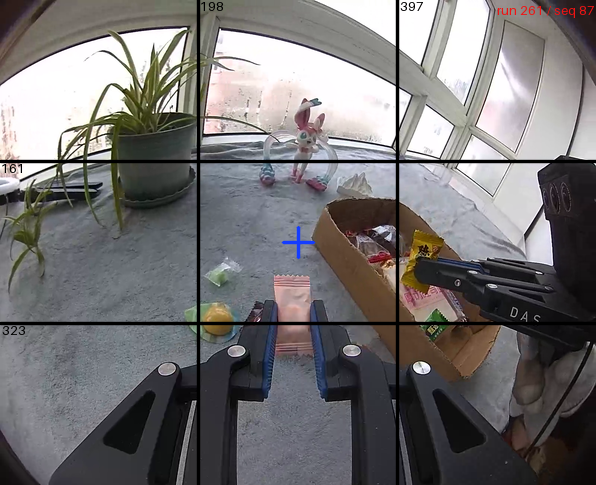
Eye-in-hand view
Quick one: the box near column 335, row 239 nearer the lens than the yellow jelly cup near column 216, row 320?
No
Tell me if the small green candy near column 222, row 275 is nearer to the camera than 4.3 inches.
No
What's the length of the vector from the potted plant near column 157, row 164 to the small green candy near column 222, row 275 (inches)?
7.5 inches
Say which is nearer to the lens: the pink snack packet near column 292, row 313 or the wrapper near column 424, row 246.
The pink snack packet
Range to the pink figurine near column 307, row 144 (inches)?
15.5 inches
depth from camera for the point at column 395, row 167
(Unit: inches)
29.8 inches
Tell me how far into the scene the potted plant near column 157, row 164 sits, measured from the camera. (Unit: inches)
10.5 inches
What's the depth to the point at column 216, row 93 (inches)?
17.1 inches
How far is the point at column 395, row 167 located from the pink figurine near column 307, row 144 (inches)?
20.5 inches
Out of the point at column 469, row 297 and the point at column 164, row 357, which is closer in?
The point at column 469, row 297
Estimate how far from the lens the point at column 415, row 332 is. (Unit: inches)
6.8 inches
